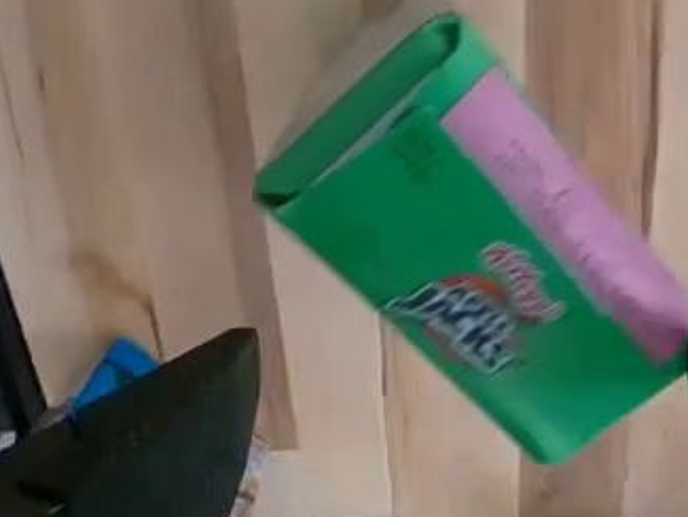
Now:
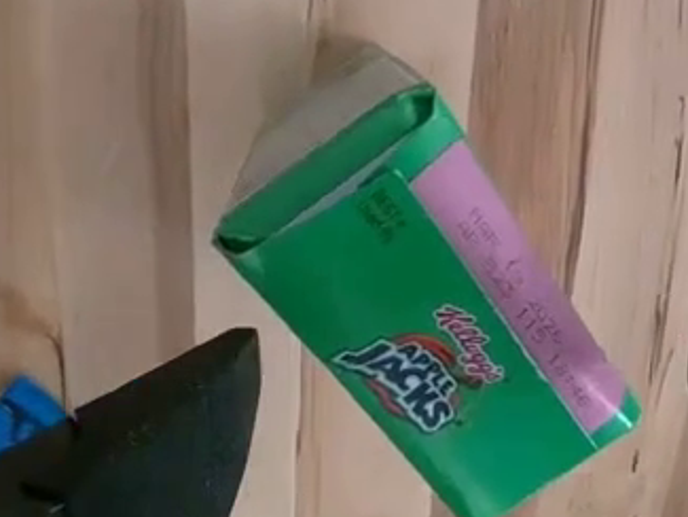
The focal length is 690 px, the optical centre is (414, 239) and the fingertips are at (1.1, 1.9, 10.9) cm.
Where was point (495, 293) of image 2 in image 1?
[543, 227]
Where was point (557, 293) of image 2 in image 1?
[619, 220]
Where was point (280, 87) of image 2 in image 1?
[329, 33]
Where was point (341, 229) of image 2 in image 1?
[376, 174]
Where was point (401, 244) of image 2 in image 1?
[438, 184]
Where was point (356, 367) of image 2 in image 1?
[409, 313]
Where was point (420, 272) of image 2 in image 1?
[461, 211]
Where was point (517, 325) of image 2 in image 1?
[570, 259]
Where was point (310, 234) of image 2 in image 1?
[345, 182]
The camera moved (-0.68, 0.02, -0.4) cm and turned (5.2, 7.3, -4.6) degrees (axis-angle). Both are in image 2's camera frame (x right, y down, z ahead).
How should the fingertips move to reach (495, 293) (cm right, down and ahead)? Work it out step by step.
In image 1: (543, 227)
Lens distortion: small
With the camera's turn undone = (543, 227) rotated by (-5.2, -7.3, 4.6) degrees = (452, 296)
Parallax in x = 452 - 495 = -43 px
Pixels from centre = 452 - 414 = 38 px
Depth = (focal length * move right - pixels from centre * move ahead) / parallax = (690 * (-0.68) - 38 * (-0.4)) / (-43) = (-469.2 - (-15.2)) / (-43) = -454 / (-43) = 10.6 cm
Right of the camera = (x - centre x) * depth / focal length = (495 - 414) * 10.6 / 690 = 1.2 cm
Down from the camera = (y - centre y) * depth / focal length = (293 - 239) * 10.6 / 690 = 0.8 cm
From the fingertips = (right, down, depth) - fingertips = (1.2, 0.8, 10.6) - (1.1, 1.9, 10.9) = (0.1, -1.1, -0.3) cm
Would the fingertips close on that exact spot? maybe
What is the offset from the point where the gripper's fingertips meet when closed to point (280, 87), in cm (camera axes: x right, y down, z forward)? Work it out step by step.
In image 1: (329, 33)
Lens distortion: small
With the camera's turn undone = (329, 33) rotated by (-5.2, -7.3, 4.6) degrees = (255, 86)
Parallax in x = 255 - 280 = -25 px
Pixels from centre = 255 - 414 = -159 px
Depth = (focal length * move right - pixels from centre * move ahead) / parallax = (690 * (-0.68) - (-159) * (-0.4)) / (-25) = (-469.2 - 63.6) / (-25) = -532.8 / (-25) = 21.3 cm
Right of the camera = (x - centre x) * depth / focal length = (280 - 414) * 21.3 / 690 = -4.1 cm
Down from the camera = (y - centre y) * depth / focal length = (87 - 239) * 21.3 / 690 = -4.7 cm
From the fingertips = (right, down, depth) - fingertips = (-4.1, -4.7, 21.3) - (1.1, 1.9, 10.9) = (-5.2, -6.6, 10.4) cm
Would the fingertips close on that exact spot? no
